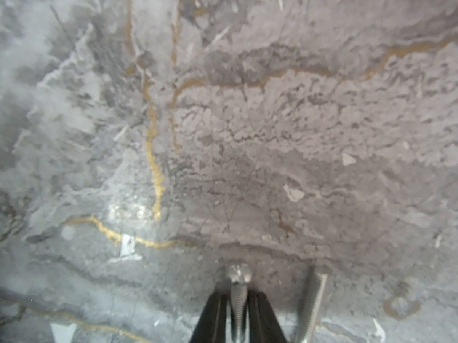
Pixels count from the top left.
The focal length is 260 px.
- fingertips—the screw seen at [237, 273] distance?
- 1.4 cm
